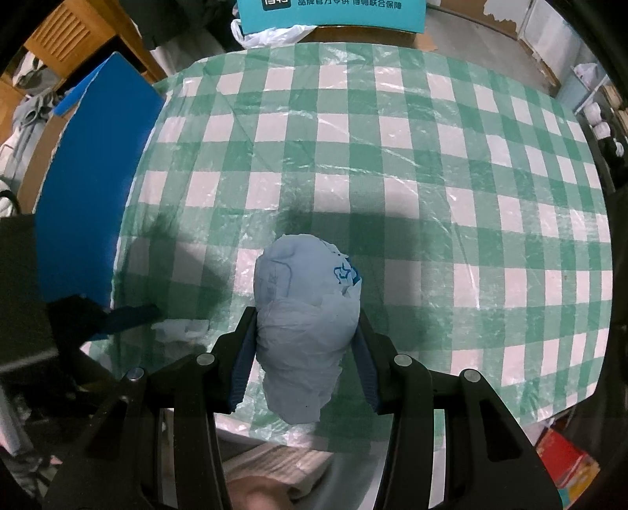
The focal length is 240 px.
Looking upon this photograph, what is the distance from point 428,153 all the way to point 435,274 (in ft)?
0.36

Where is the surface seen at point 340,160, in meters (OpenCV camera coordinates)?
(0.031, -0.081, 0.199)

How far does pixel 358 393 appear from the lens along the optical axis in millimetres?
150

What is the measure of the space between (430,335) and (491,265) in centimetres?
8.4

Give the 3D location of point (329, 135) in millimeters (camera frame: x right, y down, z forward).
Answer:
(24, -108, 202)

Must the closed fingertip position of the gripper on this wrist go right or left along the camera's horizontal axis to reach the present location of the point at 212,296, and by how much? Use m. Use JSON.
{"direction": "left", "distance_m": 0.077}

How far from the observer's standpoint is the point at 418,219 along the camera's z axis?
0.18 m

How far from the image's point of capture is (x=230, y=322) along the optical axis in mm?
182

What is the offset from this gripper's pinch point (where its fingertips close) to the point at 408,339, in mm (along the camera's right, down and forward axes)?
(77, 27, 31)

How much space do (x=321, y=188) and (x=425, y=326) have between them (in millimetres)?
139

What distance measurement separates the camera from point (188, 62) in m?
0.51

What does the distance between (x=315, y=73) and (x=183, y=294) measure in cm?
25.7

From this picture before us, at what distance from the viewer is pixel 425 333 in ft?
0.53

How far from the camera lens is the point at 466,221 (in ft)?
0.57

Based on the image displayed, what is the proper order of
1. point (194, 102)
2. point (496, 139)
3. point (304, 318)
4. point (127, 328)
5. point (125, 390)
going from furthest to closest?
point (194, 102), point (496, 139), point (127, 328), point (304, 318), point (125, 390)

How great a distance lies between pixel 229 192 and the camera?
0.667 ft

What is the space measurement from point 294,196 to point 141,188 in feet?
0.54

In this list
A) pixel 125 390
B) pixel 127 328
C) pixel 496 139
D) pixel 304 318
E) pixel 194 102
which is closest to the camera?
pixel 125 390

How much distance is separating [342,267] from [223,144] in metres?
0.18

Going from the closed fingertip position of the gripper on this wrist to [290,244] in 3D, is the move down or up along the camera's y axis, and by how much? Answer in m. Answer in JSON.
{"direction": "up", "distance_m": 0.040}

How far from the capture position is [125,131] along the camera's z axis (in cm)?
18.9

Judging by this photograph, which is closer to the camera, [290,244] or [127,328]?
[290,244]

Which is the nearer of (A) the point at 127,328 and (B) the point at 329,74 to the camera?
(A) the point at 127,328

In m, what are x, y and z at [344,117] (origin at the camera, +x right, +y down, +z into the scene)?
(0.039, -0.130, 0.202)

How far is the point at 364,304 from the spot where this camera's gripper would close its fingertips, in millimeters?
63

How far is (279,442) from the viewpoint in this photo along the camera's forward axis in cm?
13.8

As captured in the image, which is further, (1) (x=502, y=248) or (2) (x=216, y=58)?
(2) (x=216, y=58)
